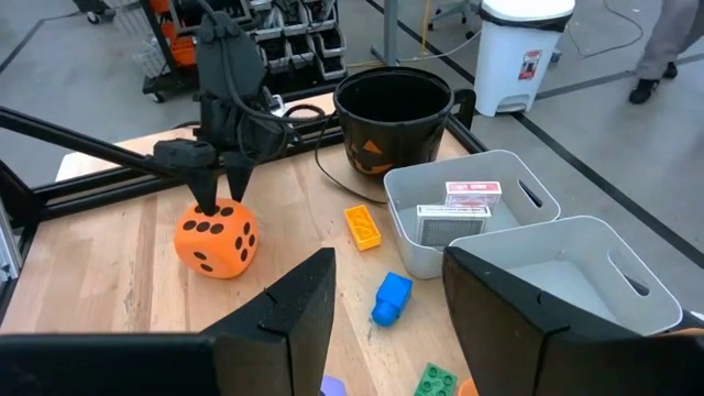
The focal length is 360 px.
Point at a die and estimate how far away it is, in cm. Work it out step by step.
Location: (216, 240)
Edge pixels: (174, 238), (257, 238)
Span in pixels = 257 − 174 = 83 px
Physical span ≈ 10.4 cm
Depth = focal length × physical span / span in pixels = 360 × 10.4 / 83 = 45.1 cm
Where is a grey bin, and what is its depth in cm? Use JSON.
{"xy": [414, 183], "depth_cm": 50.6}
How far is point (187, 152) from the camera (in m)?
0.360
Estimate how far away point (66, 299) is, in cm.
46.4
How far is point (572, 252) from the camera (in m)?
0.447
